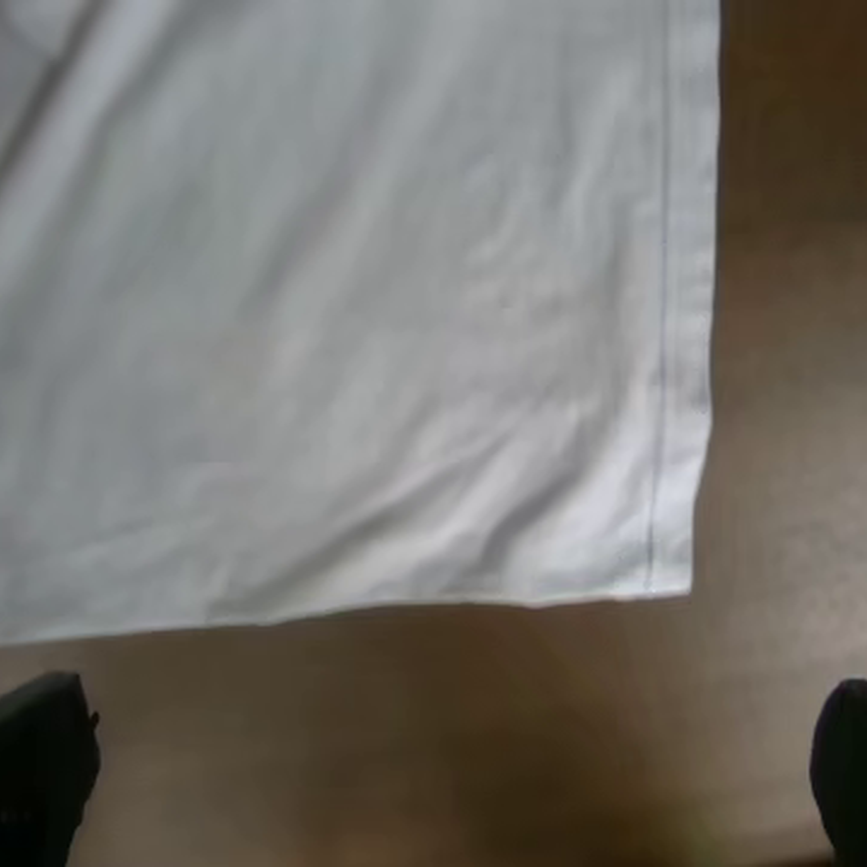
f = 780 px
The white fabric at (x=201, y=292) is positioned to the gripper's left.
By my estimate, the white fabric at (x=201, y=292) is 31 centimeters from the camera.
